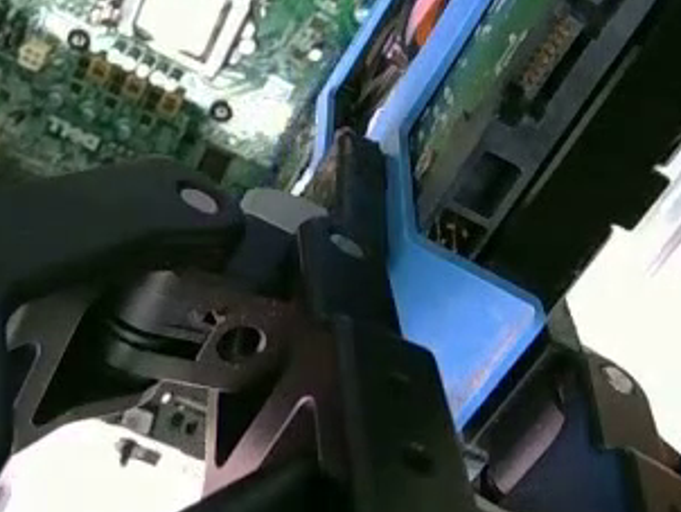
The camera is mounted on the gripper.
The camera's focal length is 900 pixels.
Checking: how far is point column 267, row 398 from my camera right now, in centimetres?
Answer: 11.0 centimetres
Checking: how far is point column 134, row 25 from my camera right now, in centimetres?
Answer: 42.3 centimetres
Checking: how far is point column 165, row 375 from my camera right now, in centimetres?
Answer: 10.6 centimetres
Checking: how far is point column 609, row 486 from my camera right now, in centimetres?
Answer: 9.9 centimetres
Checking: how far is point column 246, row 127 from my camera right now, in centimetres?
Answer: 45.2 centimetres
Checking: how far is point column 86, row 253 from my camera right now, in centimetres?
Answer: 9.3 centimetres
